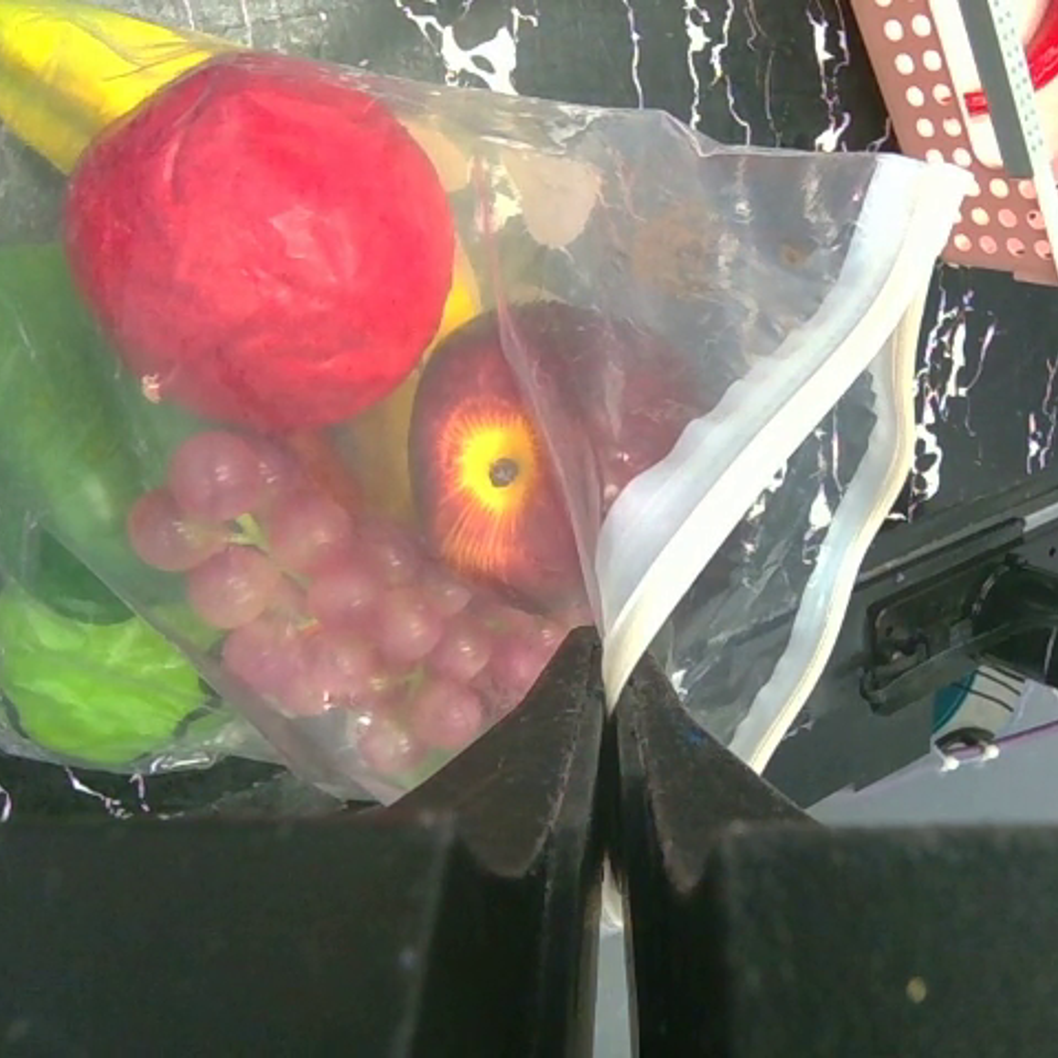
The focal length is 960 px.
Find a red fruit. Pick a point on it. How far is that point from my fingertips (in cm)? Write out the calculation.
Where the fingertips would meet: at (607, 652), depth: about 14.9 cm
Red fruit: at (258, 236), depth: about 18.0 cm
Forward = object depth - fingertip depth = 18.0 - 14.9 = 3.1 cm
Right of the fingertips: about -6.7 cm
Down from the fingertips: about -7.5 cm
Straight-line distance = sqrt(forward^2 + right^2 + down^2) = sqrt(3.1^2 + (-6.7)^2 + (-7.5)^2) = 10.5 cm
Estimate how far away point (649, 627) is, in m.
0.115
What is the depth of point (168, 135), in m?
0.177
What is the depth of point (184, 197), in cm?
17.7
